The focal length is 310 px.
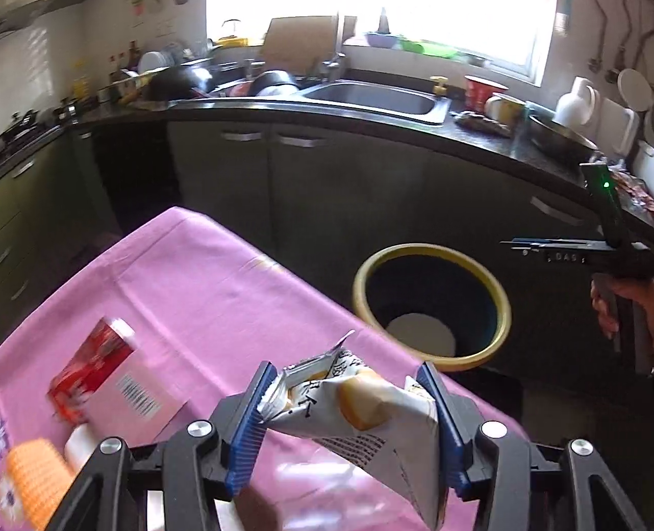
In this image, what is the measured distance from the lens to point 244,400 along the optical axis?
86 mm

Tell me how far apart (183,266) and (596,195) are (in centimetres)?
45.9

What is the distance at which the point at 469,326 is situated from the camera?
48.0 centimetres

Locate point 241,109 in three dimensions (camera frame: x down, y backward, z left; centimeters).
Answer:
(-39.8, -70.9, 22.1)

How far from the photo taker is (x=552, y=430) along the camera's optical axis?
0.790 meters

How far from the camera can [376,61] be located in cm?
97.1

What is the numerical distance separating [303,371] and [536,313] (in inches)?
33.42

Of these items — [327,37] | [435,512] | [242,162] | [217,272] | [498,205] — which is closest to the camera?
[435,512]

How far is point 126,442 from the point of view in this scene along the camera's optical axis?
0.549ft

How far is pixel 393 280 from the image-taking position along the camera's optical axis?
503 millimetres

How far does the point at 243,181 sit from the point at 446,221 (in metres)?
0.563

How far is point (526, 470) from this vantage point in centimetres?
4.6

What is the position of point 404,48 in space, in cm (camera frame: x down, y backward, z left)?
(-79.9, -91.6, -26.4)

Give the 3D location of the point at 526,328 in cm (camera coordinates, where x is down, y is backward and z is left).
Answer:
(17.5, -76.5, -57.6)

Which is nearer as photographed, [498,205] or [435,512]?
[435,512]

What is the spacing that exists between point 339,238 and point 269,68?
2.567ft

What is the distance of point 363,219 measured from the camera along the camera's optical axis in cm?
78.0

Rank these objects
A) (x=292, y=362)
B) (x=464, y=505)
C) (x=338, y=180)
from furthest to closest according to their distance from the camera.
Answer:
(x=338, y=180) → (x=292, y=362) → (x=464, y=505)

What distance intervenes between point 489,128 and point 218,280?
67.1 cm

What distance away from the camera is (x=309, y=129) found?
678 millimetres

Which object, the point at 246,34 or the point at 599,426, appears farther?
the point at 246,34

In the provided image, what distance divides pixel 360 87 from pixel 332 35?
0.232 meters
